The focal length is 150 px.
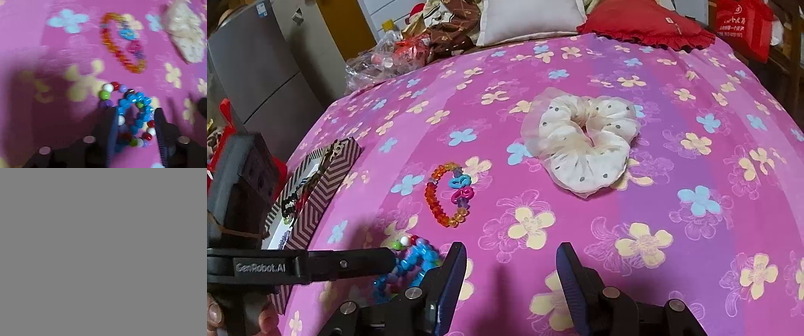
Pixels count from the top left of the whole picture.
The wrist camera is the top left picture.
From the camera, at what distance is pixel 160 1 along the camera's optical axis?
0.247m

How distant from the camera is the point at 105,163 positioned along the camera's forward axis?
0.068 meters

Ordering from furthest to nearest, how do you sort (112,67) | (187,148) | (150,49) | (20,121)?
(150,49), (112,67), (20,121), (187,148)

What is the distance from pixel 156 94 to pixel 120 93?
54 millimetres

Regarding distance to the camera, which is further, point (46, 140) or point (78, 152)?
point (46, 140)

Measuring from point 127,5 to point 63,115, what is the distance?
178mm

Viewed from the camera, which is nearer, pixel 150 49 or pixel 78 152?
pixel 78 152

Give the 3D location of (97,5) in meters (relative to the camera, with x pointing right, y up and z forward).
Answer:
(-0.012, 0.102, 0.177)

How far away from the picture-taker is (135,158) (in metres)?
0.146

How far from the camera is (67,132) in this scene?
12.7cm

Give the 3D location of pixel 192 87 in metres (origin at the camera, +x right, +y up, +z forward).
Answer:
(0.150, -0.006, 0.220)

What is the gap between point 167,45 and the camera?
8.53 inches

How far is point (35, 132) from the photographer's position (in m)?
0.116

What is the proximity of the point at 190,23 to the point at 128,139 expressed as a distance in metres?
0.236

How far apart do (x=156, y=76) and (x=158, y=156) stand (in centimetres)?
10.5

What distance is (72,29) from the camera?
154mm

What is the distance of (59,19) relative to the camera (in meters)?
0.150
